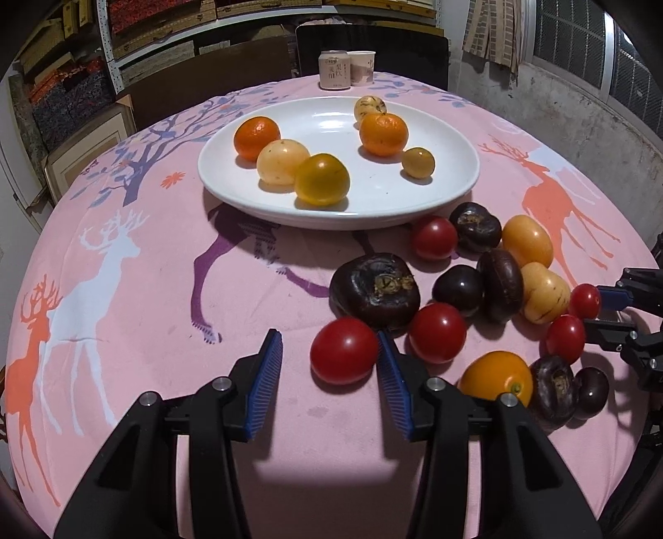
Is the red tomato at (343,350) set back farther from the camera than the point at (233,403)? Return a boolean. True
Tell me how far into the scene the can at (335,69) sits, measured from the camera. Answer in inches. 15.5 inches
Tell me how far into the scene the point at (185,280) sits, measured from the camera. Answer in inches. 6.1 inches
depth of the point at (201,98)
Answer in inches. 36.3 inches
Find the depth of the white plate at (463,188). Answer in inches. 5.7 inches
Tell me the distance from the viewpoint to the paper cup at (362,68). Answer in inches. 16.3 inches
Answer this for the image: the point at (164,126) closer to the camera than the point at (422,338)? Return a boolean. False
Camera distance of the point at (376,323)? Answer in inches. 4.7 inches
